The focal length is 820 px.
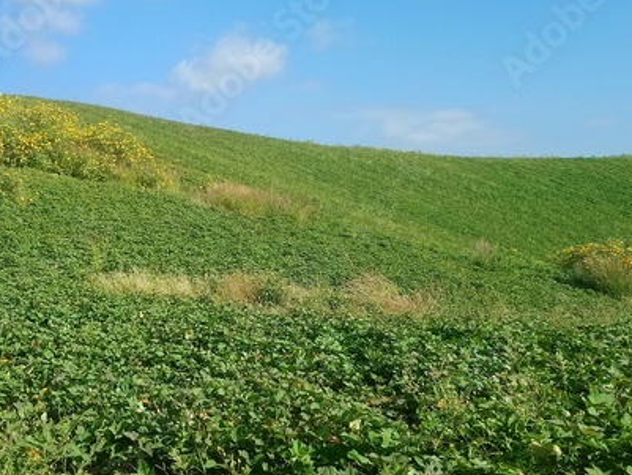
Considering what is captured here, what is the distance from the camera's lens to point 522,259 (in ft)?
67.6

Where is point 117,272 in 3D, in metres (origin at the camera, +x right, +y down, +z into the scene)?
(-2.61, 0.46, 10.46)

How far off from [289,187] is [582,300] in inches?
477

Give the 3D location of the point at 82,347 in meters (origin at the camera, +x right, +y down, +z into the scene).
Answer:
(-1.79, 0.86, 6.09)

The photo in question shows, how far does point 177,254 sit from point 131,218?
2297 millimetres

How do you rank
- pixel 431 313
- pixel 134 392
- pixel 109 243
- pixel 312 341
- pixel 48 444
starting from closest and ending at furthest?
1. pixel 48 444
2. pixel 134 392
3. pixel 312 341
4. pixel 431 313
5. pixel 109 243

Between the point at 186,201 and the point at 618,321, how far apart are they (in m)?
9.17

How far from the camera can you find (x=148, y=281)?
32.5 ft

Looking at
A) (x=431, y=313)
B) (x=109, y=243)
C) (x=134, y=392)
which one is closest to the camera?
(x=134, y=392)

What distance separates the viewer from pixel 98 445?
4074 mm

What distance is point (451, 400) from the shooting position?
485 centimetres

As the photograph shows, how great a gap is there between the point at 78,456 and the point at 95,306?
13.3ft

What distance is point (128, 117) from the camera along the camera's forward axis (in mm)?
33759

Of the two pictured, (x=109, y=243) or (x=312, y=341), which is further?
(x=109, y=243)

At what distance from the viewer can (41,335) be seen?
6421mm

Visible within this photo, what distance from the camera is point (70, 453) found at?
3.91m

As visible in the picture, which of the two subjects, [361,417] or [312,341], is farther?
[312,341]

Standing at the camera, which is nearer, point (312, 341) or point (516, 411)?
point (516, 411)

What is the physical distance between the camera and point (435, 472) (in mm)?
3496

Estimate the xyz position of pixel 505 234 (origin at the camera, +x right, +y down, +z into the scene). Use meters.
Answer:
(6.04, -0.12, 28.61)

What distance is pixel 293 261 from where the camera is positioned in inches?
522

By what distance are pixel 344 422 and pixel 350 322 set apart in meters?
3.48

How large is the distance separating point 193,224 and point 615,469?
1175 cm
